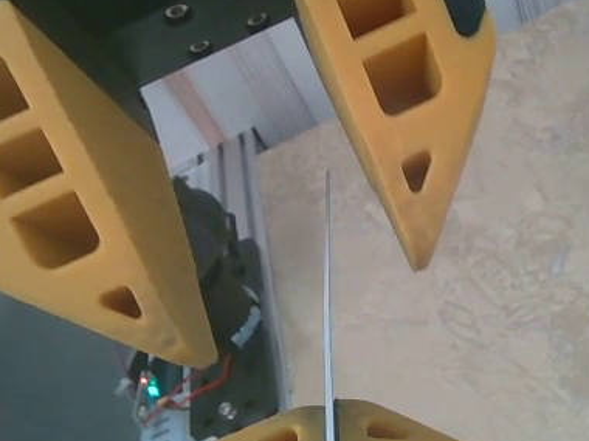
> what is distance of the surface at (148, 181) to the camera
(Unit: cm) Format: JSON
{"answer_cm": 12.2}
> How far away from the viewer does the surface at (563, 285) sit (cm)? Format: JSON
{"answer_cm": 40.7}
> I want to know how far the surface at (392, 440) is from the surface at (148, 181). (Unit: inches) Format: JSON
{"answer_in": 2.8}
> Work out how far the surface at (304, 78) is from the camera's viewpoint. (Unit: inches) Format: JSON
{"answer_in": 29.2}
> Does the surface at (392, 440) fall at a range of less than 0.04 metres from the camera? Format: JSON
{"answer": false}
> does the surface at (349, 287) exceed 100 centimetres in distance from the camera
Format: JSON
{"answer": false}
